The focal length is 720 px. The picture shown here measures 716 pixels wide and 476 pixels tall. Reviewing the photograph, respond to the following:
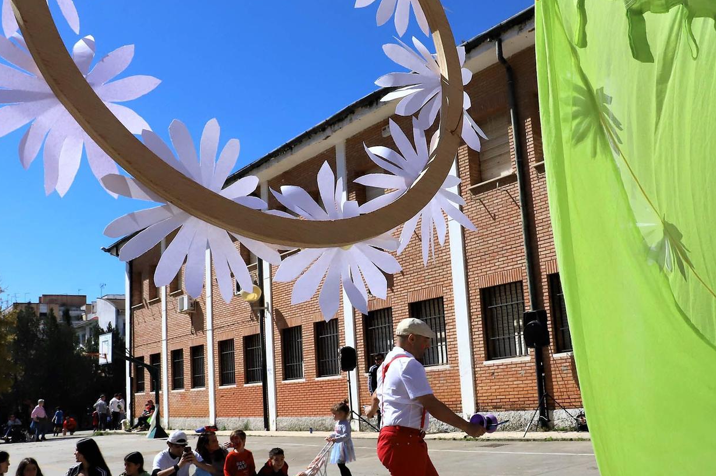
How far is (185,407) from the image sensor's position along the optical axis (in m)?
26.6

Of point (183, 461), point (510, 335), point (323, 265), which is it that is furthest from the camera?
point (510, 335)

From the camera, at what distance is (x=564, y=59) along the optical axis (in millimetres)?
1773

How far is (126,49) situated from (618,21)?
1.35m

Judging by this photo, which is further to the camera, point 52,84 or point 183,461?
point 183,461

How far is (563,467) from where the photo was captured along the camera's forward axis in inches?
314

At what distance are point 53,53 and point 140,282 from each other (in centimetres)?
3209

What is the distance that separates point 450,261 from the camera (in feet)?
49.0

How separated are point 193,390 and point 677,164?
25.6 meters

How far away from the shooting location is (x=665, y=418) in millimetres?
1692

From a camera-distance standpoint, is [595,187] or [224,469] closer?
[595,187]

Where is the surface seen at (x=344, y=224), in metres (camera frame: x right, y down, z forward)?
(-0.02, -0.03, 1.38)

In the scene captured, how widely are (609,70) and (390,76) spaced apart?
2.01 ft

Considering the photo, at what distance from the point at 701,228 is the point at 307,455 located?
1197cm

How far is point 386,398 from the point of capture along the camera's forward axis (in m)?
4.35

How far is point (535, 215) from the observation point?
43.5 ft

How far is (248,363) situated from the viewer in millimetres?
22607

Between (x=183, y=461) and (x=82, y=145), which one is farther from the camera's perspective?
(x=183, y=461)

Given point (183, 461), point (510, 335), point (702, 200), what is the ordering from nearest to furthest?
1. point (702, 200)
2. point (183, 461)
3. point (510, 335)

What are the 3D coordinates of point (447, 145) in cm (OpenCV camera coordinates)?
(21, -22, 170)

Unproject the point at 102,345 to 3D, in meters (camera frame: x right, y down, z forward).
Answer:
(-11.45, 4.91, 34.00)

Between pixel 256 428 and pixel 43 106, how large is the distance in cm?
2148

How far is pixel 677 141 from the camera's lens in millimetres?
2013
